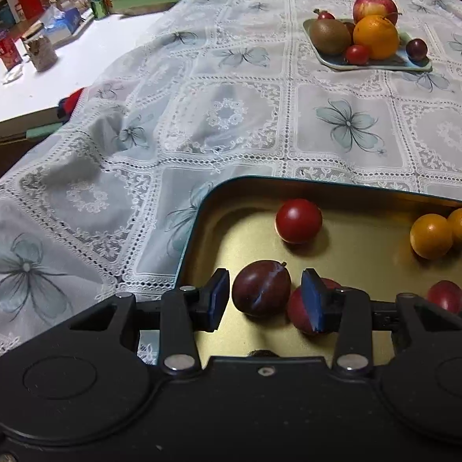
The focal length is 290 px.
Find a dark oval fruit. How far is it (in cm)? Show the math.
Location: (261, 288)
Edges: (261, 260), (261, 316)
Apparent size = 316 - 260 = 56 px
Actual size ≈ 3.7 cm
Distance from the camera = focal length × actual size / apparent size = 290 × 3.7 / 56 = 19.2 cm
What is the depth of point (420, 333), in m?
0.067
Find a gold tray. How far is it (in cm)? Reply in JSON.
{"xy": [361, 248], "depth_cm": 23.0}
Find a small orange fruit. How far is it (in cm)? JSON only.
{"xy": [431, 235], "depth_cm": 20.5}
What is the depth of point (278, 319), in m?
0.199
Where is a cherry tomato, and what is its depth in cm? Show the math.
Location: (298, 219)
Edges: (283, 239), (313, 203)
Apparent size = √((313 - 283)² + (239 - 203)²) = 47 px
Actual size ≈ 3.5 cm
Distance from the camera = focal length × actual size / apparent size = 290 × 3.5 / 47 = 21.6 cm
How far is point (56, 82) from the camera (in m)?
0.572
